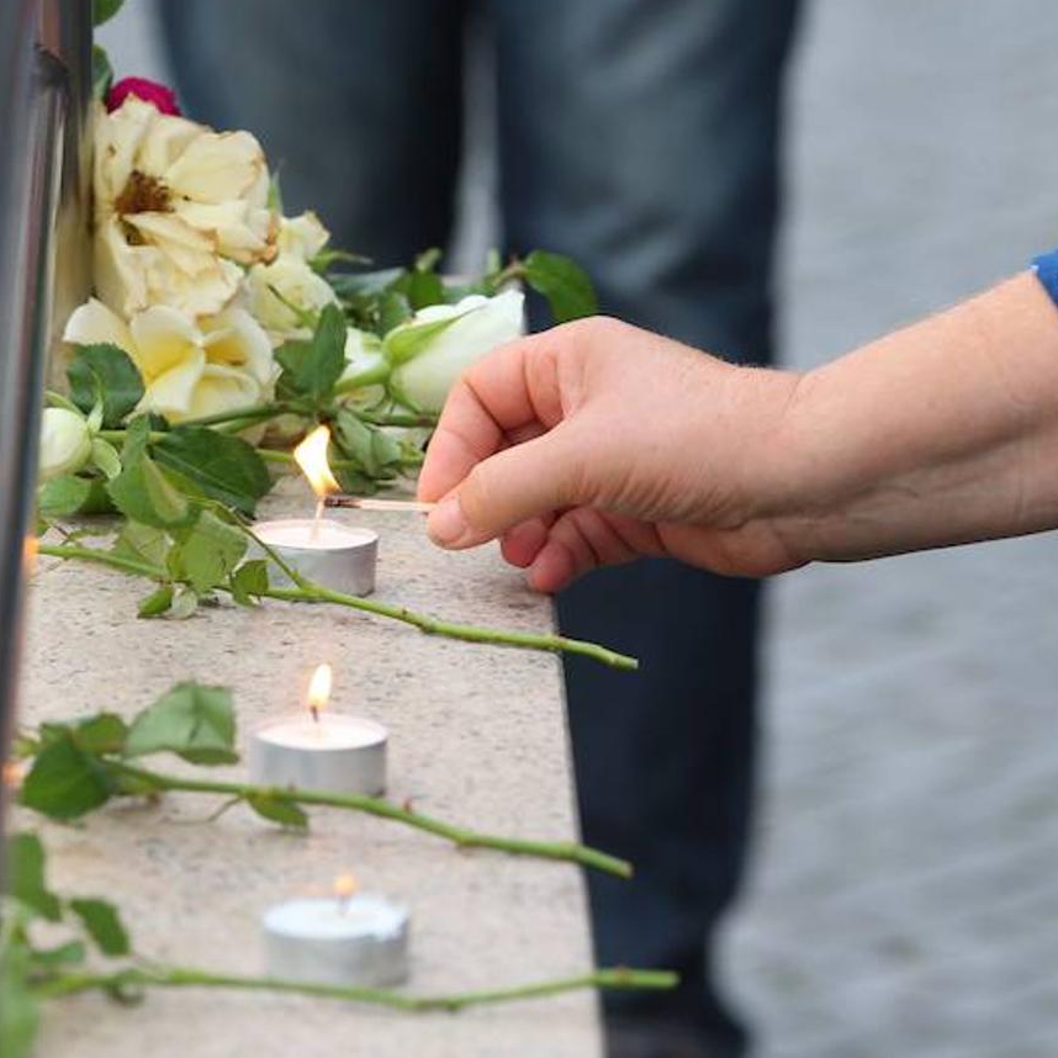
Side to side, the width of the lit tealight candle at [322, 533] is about 3 cm.
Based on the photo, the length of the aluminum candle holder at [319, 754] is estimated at 4 cm.
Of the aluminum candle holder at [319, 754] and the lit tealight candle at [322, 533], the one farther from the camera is the lit tealight candle.
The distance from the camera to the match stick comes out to 134 cm.
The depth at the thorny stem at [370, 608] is 121 cm.
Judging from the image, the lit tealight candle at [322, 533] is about 5 cm long.
